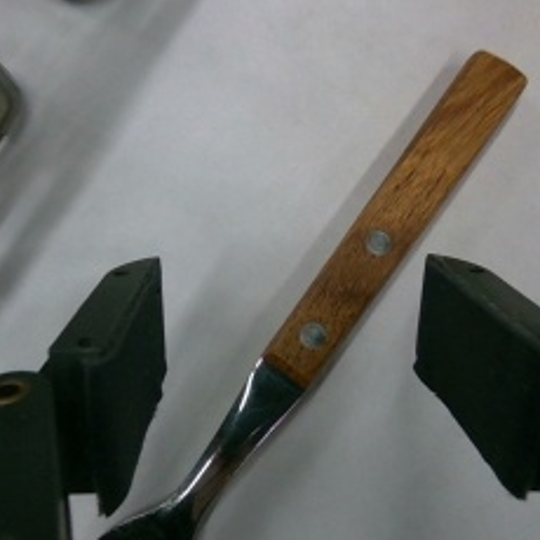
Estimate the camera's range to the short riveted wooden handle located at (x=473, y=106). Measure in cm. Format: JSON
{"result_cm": 12.7}
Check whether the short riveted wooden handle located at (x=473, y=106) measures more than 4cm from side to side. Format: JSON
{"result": false}
